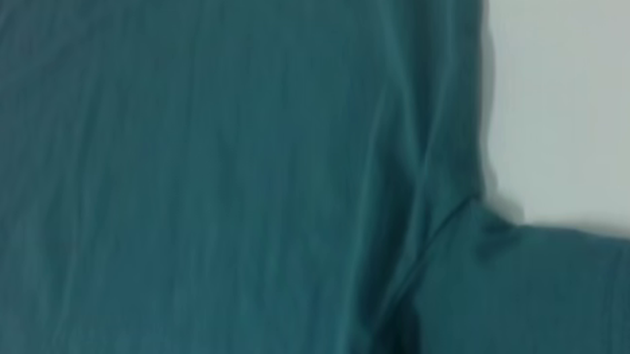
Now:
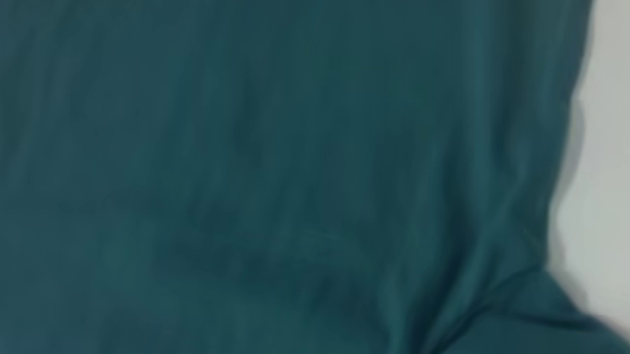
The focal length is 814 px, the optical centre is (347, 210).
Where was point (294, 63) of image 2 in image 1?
[239, 115]
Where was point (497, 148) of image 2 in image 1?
[410, 110]
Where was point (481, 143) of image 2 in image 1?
[396, 111]
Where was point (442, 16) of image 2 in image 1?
[344, 21]
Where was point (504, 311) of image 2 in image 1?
[448, 251]
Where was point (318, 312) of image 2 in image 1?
[298, 320]
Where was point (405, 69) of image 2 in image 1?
[325, 78]
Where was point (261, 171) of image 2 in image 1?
[231, 216]
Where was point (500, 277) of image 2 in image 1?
[438, 222]
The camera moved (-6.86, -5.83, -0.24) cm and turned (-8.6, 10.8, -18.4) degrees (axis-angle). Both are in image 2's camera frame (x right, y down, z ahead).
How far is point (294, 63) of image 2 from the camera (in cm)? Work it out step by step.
In image 1: (239, 115)
Lens distortion: small
Without the rotation = (239, 115) rotated by (8.6, -10.8, 18.4) degrees = (132, -74)
Shift in x = 132 - 294 = -162 px
Pixels from centre = 132 - 347 = -215 px
Depth = (focal length * move right - pixels from centre * move ahead) / shift = (814 * (-6.86) - (-215) * (-0.24)) / (-162) = (-5584.04 - 51.6) / (-162) = -5635.64 / (-162) = 34.8 cm
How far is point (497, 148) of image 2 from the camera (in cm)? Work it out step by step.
In image 1: (410, 110)
Lens distortion: small
Without the rotation = (410, 110) rotated by (8.6, -10.8, 18.4) degrees = (307, -14)
Shift in x = 307 - 497 = -190 px
Pixels from centre = 307 - 347 = -40 px
Depth = (focal length * move right - pixels from centre * move ahead) / shift = (814 * (-6.86) - (-40) * (-0.24)) / (-190) = (-5584.04 - 9.6) / (-190) = -5593.64 / (-190) = 29.4 cm
